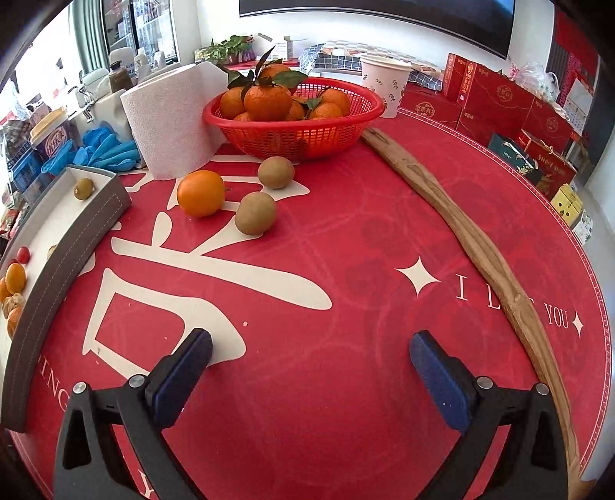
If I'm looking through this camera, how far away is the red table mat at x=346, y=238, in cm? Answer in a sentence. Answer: Relative to the camera, the red table mat at x=346, y=238 sits at a depth of 15 cm.
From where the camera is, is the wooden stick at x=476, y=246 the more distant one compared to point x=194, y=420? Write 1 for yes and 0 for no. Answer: 1
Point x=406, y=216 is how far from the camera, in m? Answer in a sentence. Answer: Measured from the camera, point x=406, y=216 is 0.16 m away.
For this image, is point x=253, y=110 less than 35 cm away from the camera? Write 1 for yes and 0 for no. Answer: 1
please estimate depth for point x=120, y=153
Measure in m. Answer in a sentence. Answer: Seen from the camera, point x=120, y=153 lies at a depth of 0.19 m.
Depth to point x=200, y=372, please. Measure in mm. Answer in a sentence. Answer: The estimated depth of point x=200, y=372 from the camera is 92 mm.
